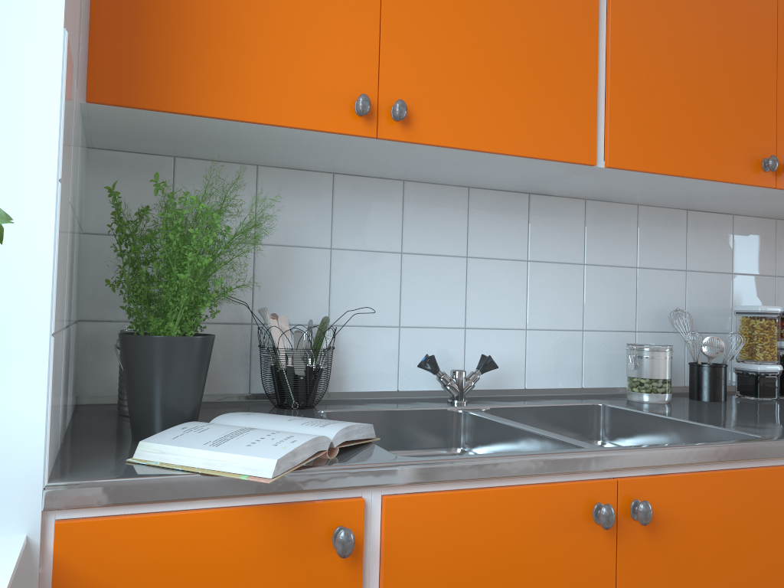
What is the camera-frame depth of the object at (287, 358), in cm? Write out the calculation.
Opposite edges: (286, 316), (289, 384)
Physical size across the line of sight ≈ 15.5 cm
Size in the image = √((289 − 286)² + (384 − 316)²) = 68 px
Focal length ≈ 680 px
Depth = focal length × physical size ÷ size in the image = 680 × 15.5 ÷ 68 = 155.0 cm
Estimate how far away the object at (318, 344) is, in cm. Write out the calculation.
Opposite edges: (326, 316), (310, 365)
Physical size across the line of sight ≈ 11.7 cm
Size in the image = √((326 − 310)² + (365 − 316)²) = 52 px
Depth = focal length × physical size ÷ size in the image = 680 × 11.7 ÷ 52 = 153.0 cm
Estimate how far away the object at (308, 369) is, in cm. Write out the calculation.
Opposite edges: (307, 328), (308, 402)
Physical size across the line of sight ≈ 16.6 cm
Size in the image = √((308 − 307)² + (402 − 328)²) = 74 px
Depth = focal length × physical size ÷ size in the image = 680 × 16.6 ÷ 74 = 152.5 cm
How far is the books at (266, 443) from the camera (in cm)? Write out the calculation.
Opposite edges: (128, 460), (374, 432)
Physical size across the line of sight ≈ 37.8 cm
Size in the image = √((374 − 128)² + (460 − 432)²) = 248 px
Depth = focal length × physical size ÷ size in the image = 680 × 37.8 ÷ 248 = 103.6 cm
